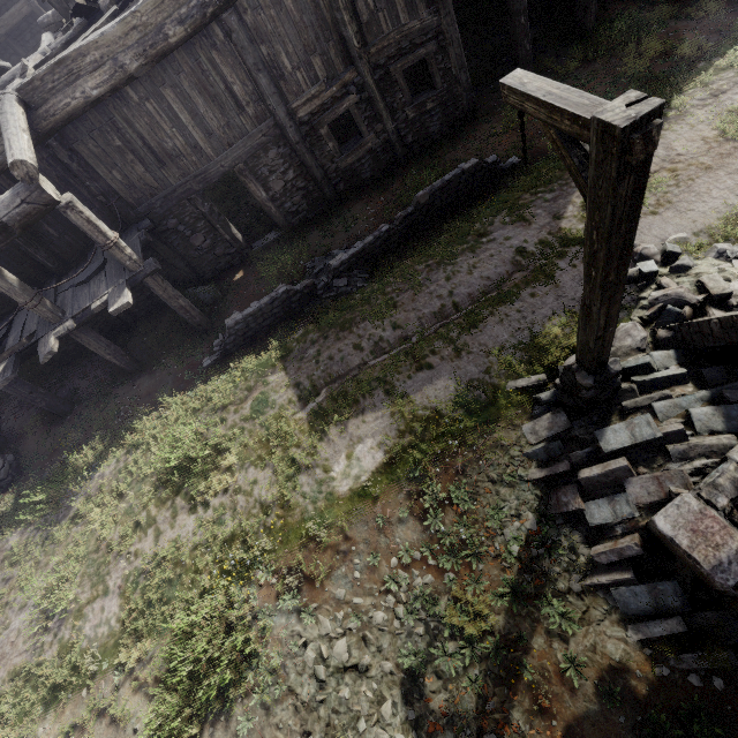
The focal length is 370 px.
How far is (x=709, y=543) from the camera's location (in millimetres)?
4074

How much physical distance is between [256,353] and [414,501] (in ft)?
17.8

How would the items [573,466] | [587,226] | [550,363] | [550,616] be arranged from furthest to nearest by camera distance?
[550,363], [573,466], [550,616], [587,226]

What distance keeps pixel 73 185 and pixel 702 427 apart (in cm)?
1331

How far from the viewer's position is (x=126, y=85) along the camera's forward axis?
8164 mm

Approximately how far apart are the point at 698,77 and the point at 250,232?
12653 mm

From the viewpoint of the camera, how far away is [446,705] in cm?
482

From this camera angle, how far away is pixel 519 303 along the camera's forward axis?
745cm

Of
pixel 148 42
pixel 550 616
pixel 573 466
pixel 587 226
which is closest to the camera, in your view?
pixel 587 226

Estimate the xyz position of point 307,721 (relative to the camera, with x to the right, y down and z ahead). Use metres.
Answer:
(-0.87, 4.99, 5.22)

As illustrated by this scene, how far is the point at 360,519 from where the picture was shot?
253 inches

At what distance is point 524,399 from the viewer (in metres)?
6.54

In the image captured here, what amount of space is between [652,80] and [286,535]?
14077 mm

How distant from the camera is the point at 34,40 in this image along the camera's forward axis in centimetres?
1878

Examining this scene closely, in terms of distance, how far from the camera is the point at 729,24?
31.7 feet

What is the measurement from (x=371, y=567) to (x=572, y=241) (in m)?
7.39

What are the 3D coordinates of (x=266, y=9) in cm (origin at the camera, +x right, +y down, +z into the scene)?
(-226, -795, 817)

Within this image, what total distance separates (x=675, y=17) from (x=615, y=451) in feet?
44.4

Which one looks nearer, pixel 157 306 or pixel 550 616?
pixel 550 616

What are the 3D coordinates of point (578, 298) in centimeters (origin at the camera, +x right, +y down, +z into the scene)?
(399, -135, 703)

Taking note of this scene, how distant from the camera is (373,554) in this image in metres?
6.03

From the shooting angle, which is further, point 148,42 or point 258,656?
point 148,42

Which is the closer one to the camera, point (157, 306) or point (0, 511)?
point (0, 511)
